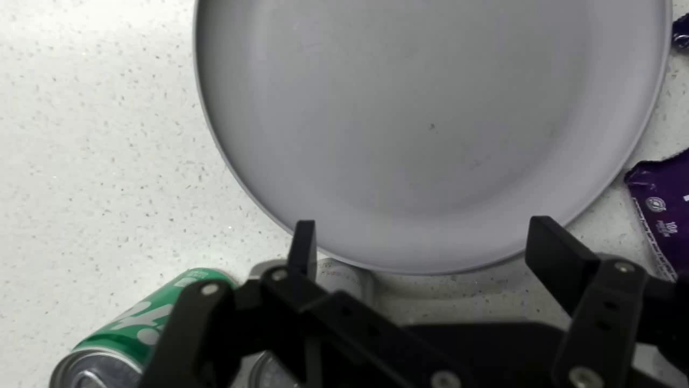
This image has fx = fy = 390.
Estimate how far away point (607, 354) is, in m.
0.076
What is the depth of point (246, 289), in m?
0.118
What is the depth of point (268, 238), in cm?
26.6
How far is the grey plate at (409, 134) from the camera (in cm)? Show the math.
Actual span ≈ 24.8 cm
Edges: (213, 137), (639, 137)
Span in the image = 639 - 213 = 426 px
Depth = focal length · actual span / span in the image = 390 · 24.8 / 426 = 22.7 cm
